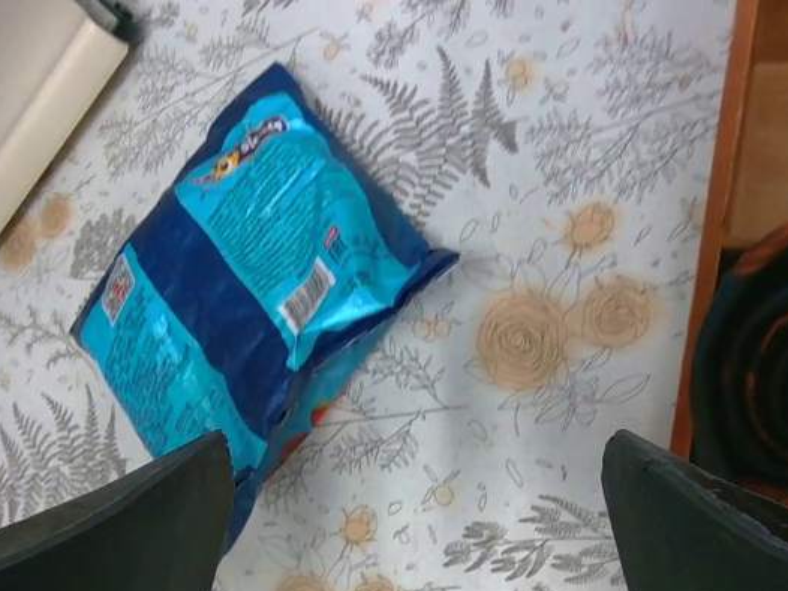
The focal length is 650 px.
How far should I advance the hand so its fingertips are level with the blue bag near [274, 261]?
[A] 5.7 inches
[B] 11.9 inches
A
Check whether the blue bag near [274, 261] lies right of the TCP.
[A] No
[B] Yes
A
